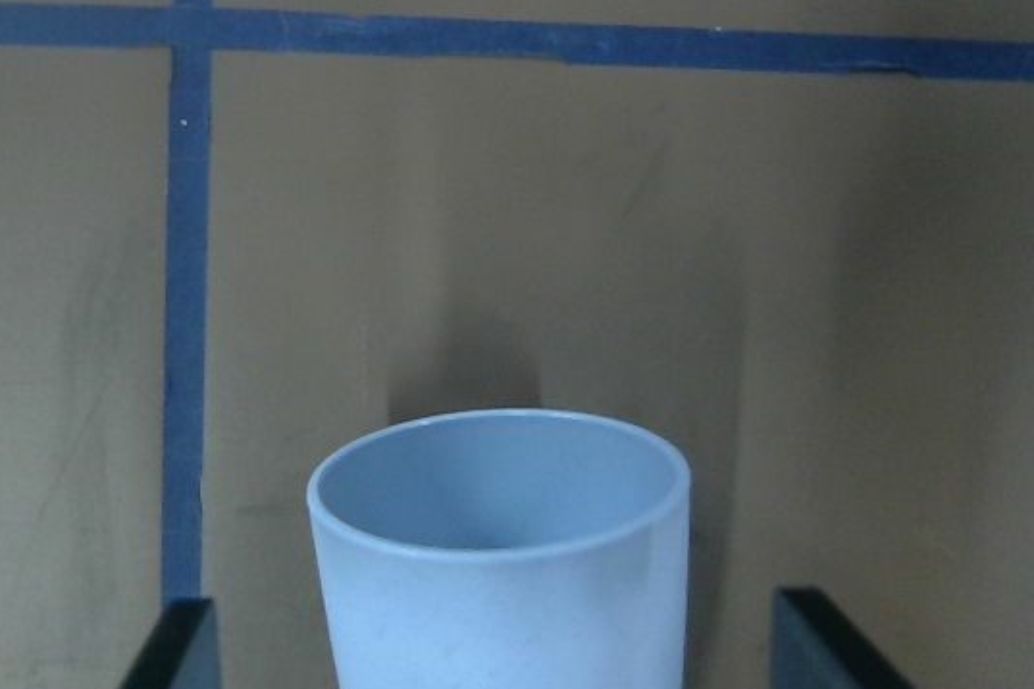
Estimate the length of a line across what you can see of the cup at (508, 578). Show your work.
Real size ≈ 7.1 cm
Endpoints: (320, 578), (688, 578)
Size in pixels = 688 - 320 = 368 px
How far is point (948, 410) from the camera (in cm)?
23.3
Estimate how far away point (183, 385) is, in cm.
22.3
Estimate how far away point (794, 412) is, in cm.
23.1
